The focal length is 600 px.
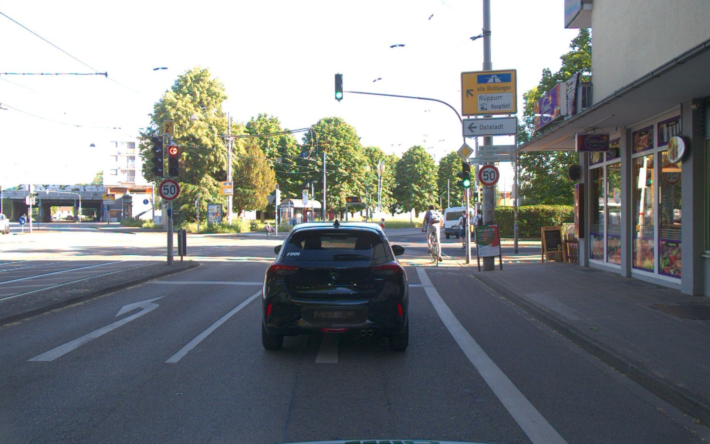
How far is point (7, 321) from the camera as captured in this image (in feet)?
26.7

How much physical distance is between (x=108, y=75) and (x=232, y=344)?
13.2 meters

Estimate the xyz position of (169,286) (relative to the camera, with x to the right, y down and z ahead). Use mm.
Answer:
(-4100, 1396, 12801)

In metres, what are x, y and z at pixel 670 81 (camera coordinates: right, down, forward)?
(4.54, -1.91, 8.74)

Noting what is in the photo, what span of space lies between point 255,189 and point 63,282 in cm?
4918

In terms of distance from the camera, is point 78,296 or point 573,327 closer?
point 573,327

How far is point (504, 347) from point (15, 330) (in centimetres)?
628

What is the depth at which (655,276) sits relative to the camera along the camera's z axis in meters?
11.9

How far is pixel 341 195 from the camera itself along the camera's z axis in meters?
75.7

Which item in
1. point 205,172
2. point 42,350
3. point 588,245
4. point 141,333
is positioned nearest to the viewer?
point 42,350

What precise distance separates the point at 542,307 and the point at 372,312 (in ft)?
13.8

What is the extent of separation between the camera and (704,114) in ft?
32.8

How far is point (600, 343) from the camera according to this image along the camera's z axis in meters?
6.86

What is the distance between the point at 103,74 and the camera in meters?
17.2

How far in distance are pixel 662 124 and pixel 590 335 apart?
20.0 feet

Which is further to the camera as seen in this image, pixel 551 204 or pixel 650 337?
pixel 551 204

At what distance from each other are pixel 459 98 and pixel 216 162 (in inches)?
1784

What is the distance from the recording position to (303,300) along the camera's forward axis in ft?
21.1

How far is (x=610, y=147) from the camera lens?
1450cm

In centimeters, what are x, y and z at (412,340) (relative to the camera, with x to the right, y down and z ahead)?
(57, 130, 664)

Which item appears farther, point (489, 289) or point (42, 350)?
point (489, 289)

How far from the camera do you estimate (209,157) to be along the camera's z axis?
57193mm

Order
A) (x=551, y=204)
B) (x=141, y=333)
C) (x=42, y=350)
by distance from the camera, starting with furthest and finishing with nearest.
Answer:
(x=551, y=204) → (x=141, y=333) → (x=42, y=350)
